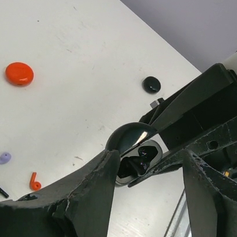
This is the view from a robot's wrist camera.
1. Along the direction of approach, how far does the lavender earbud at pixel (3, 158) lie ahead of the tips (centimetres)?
11.6 centimetres
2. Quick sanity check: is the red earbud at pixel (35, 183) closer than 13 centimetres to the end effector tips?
nope
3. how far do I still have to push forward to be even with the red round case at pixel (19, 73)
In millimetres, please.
276 millimetres
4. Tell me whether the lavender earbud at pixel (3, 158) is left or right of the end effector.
left
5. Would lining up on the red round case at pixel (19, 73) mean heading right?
nope
